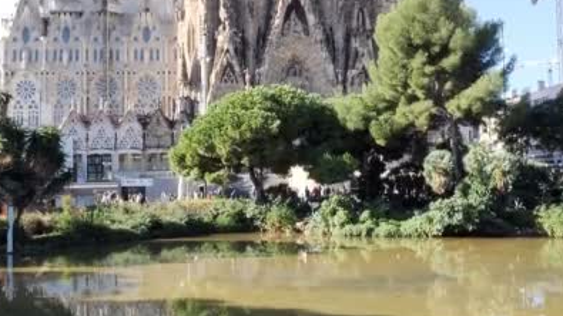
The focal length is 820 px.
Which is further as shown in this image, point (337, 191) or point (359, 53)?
point (359, 53)

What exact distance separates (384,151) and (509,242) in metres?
9.24

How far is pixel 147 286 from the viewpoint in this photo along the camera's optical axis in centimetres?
1857

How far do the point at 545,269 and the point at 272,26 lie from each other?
40.5m

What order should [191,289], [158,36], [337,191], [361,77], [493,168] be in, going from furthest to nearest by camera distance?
[158,36] > [361,77] > [337,191] > [493,168] > [191,289]

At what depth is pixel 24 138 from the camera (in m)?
29.2

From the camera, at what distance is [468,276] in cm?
1916

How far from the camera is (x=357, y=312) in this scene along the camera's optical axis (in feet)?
47.4

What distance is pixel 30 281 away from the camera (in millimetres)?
19778

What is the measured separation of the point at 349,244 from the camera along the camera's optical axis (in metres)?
29.1

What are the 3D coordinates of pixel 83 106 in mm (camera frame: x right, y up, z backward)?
(-16286, 4274, -66955)

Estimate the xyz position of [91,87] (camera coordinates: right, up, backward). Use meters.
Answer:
(-15.80, 5.88, -67.88)

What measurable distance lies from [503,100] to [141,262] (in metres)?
16.8

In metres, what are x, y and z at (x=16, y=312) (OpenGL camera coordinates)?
(-4.95, -2.89, -15.24)

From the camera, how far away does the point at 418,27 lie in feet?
108

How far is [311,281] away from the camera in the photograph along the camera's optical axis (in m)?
18.8

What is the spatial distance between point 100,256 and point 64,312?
1091 cm

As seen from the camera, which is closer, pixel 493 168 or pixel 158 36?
pixel 493 168

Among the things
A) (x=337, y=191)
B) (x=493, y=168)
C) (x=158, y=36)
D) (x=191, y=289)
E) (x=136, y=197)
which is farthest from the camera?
(x=158, y=36)

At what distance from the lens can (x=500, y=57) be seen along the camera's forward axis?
33831 millimetres

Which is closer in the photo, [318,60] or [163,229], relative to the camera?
[163,229]

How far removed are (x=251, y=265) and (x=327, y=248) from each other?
547 cm

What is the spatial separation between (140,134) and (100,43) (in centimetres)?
1595
